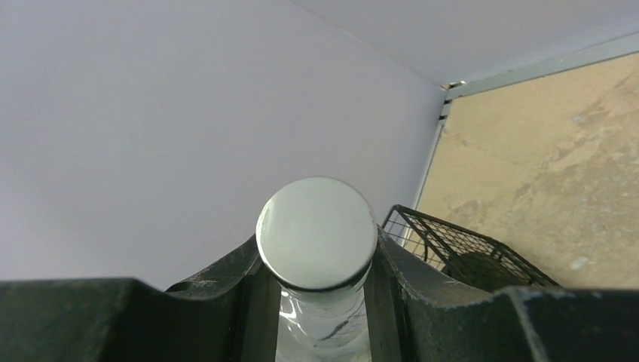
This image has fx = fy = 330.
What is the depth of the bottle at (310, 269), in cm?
10.1
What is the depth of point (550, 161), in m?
0.35
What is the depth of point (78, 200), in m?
0.42
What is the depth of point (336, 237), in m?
0.11
